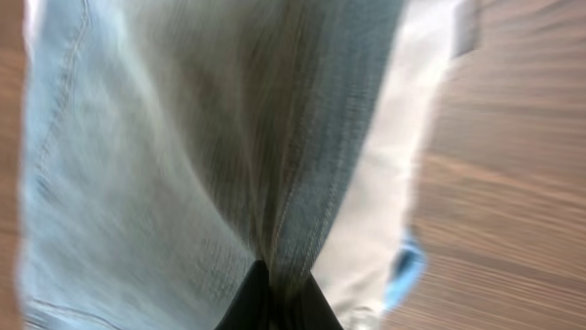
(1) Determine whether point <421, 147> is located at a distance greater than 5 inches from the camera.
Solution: yes
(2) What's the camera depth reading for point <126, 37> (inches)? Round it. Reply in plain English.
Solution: Close to 8 inches.
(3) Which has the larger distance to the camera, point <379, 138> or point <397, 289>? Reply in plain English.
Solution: The farther one is point <397, 289>.
